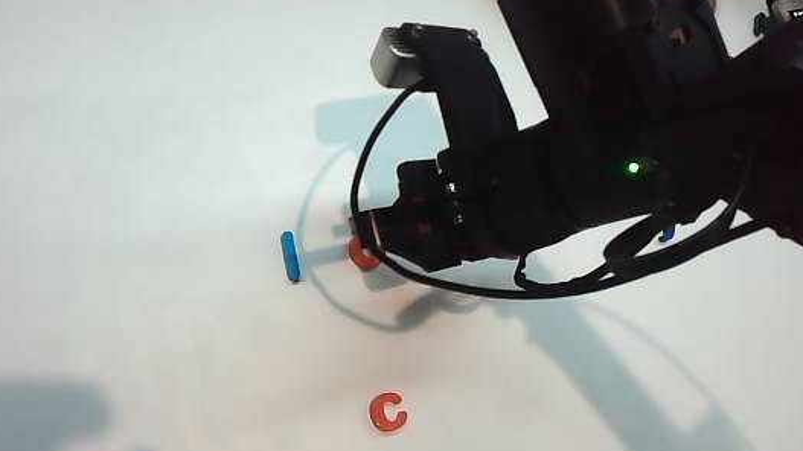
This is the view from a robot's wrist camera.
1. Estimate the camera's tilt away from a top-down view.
28 deg
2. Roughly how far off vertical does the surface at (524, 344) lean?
90 deg
